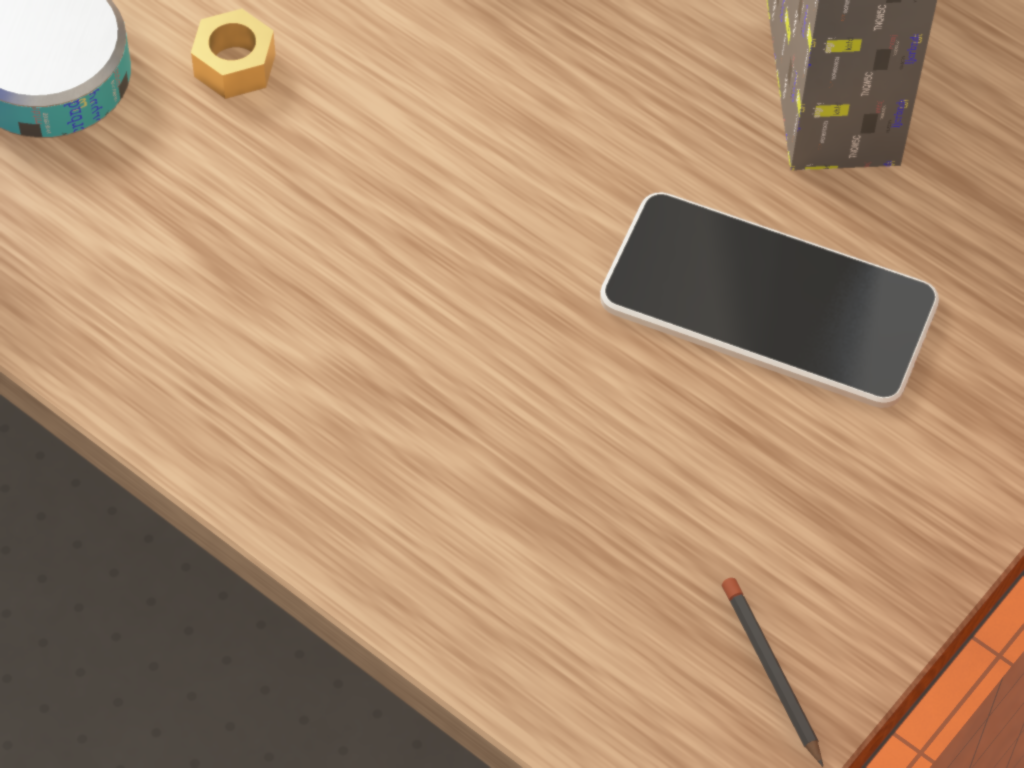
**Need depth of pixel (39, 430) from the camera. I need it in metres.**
Somewhere near 2.14 metres.

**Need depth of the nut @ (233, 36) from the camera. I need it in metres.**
Somewhere near 1.50 metres.

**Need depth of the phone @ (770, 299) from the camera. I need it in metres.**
Somewhere near 1.42 metres.

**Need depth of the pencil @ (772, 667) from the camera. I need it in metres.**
Somewhere near 1.32 metres.

